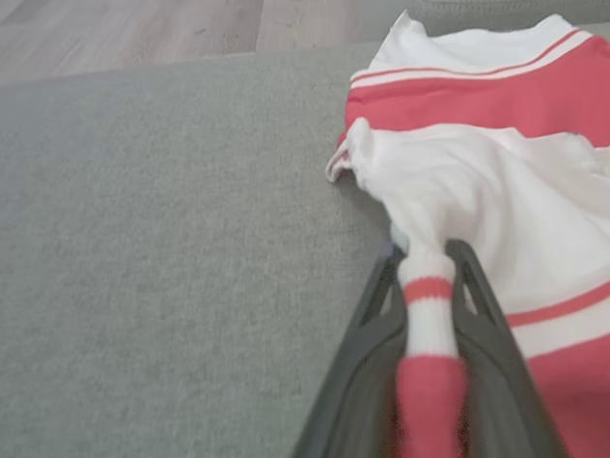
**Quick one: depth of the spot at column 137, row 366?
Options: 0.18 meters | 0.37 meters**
0.18 meters

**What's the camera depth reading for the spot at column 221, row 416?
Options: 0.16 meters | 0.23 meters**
0.16 meters

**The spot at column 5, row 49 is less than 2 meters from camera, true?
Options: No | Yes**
Yes

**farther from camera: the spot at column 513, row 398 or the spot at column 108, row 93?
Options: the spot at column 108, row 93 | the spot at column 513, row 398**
the spot at column 108, row 93

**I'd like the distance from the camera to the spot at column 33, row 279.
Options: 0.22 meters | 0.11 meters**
0.22 meters

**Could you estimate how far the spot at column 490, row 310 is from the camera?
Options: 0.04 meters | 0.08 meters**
0.08 meters

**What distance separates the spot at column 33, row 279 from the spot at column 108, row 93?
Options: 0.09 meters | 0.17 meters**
0.17 meters

